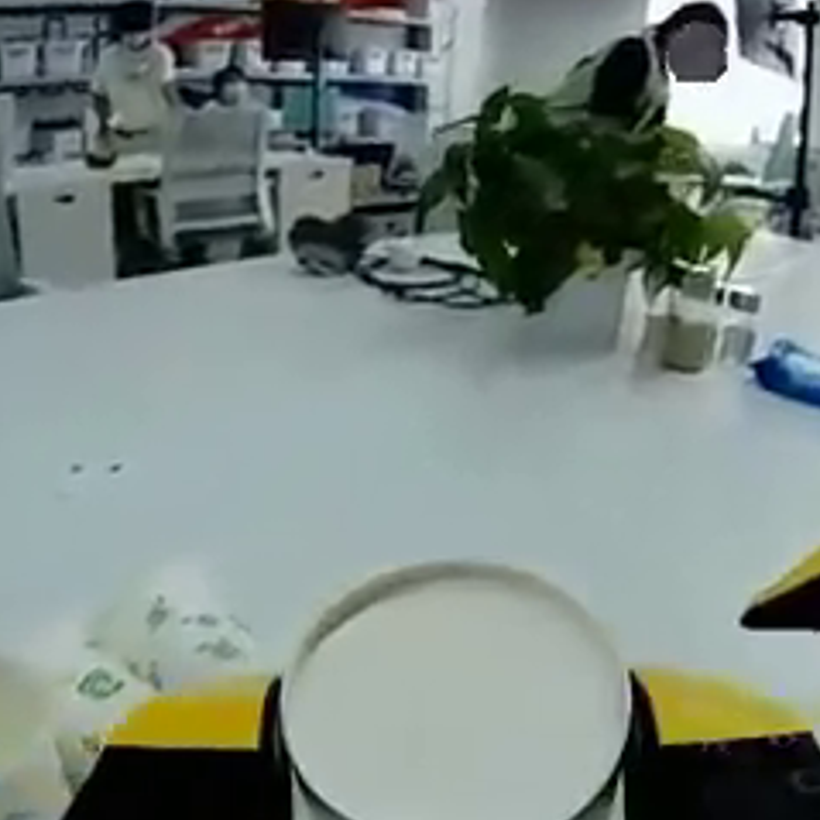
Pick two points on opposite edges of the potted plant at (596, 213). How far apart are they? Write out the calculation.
True size ≈ 29.4 cm
Edges: (474, 122), (674, 272)
Size in pixels = √((674 − 474)² + (272 − 122)²) = 250 px
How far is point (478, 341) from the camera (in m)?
0.89
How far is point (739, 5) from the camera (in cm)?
180.8
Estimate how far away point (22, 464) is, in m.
0.53
